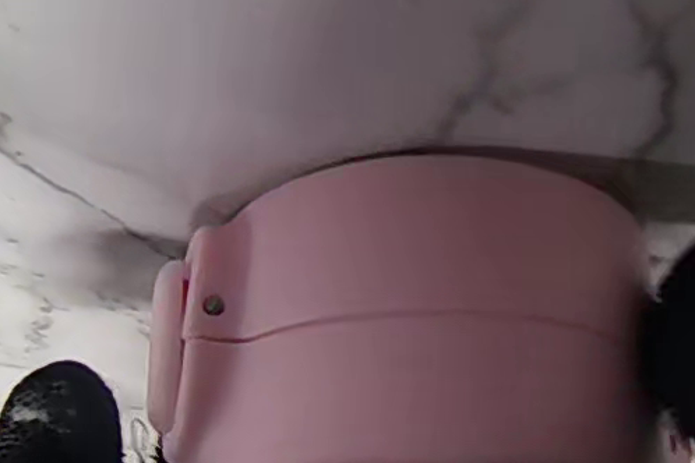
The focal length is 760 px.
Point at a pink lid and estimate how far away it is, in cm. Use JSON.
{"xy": [409, 356], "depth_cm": 7.7}
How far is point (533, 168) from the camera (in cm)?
8.6
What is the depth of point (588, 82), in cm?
7.9
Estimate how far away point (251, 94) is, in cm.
8.1
